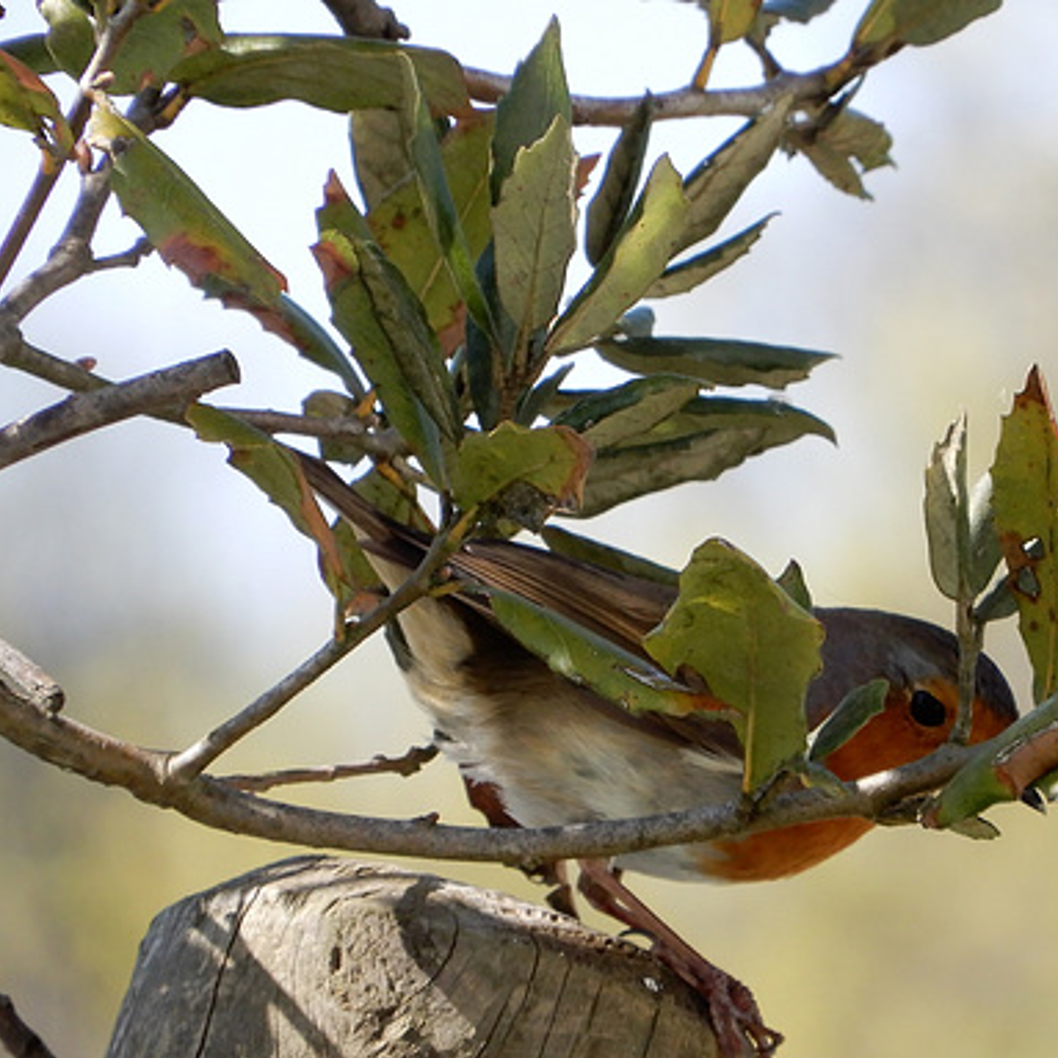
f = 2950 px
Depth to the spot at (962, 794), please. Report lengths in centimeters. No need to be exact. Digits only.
28
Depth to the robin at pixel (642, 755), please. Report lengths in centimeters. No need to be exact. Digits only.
46
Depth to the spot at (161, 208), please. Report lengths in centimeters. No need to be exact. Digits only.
30
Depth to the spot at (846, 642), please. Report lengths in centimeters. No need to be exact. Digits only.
49
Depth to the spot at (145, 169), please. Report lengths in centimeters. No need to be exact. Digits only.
30
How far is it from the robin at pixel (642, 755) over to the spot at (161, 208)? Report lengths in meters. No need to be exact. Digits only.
0.18
